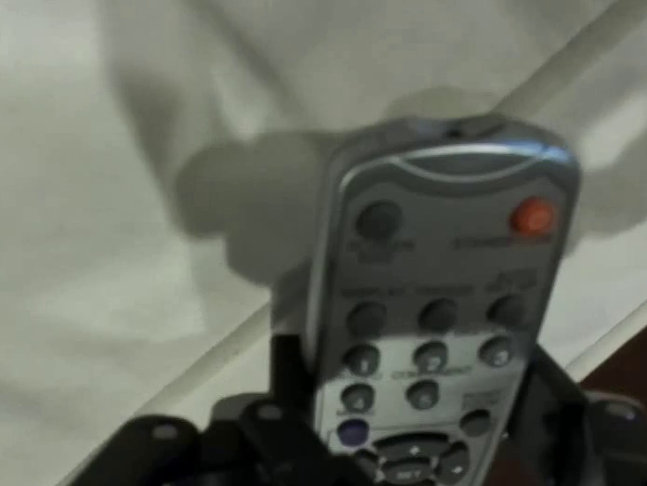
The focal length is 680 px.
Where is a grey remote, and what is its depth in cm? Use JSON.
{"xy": [440, 266], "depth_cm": 13.3}
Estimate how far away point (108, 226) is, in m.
0.180
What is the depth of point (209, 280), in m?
0.184
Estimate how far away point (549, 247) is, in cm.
13.5
